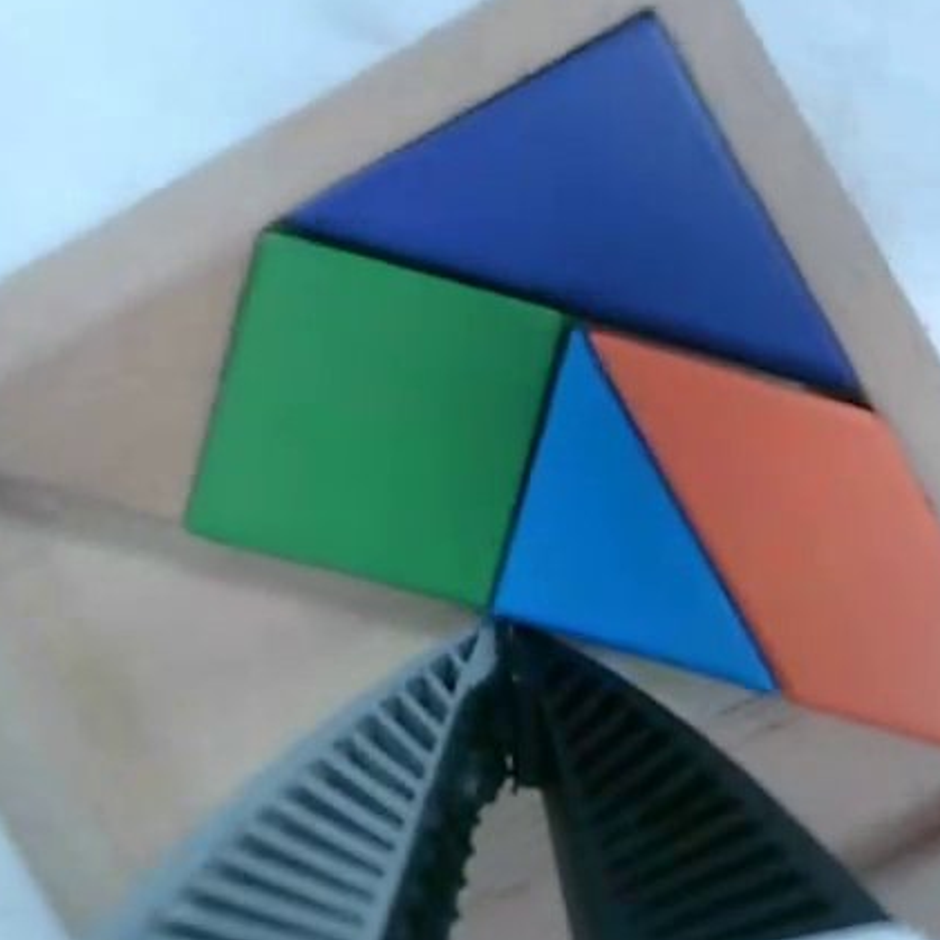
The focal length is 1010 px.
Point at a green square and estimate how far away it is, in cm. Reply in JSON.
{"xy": [374, 417], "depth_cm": 12.0}
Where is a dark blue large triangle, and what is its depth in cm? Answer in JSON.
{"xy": [589, 209], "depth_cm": 12.1}
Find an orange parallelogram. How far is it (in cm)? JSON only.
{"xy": [824, 540], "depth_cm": 12.1}
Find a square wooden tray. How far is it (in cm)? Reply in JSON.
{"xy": [52, 677], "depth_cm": 12.4}
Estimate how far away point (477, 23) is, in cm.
12.2
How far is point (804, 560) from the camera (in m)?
0.120
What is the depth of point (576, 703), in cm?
11.2
